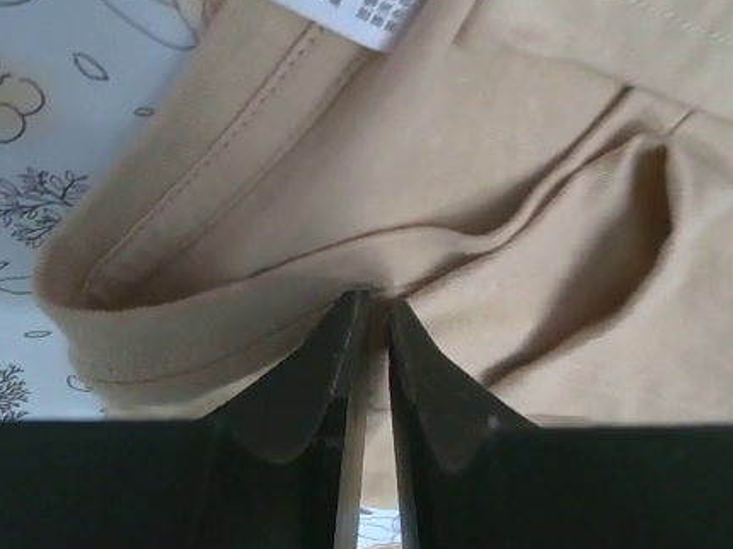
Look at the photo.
Prompt: what depth is the surface at (x=471, y=142) at
I need it in m. Tell me briefly.
Response: Somewhere near 0.129 meters.

Prompt: Does the gap between the lens and the surface at (x=549, y=372) exceed 0.26 meters? True or false?
Response: false

Prompt: how far away is the surface at (x=553, y=256) from the camera in this shot
I need it in m. Tell me briefly.
Response: Its depth is about 0.152 meters.

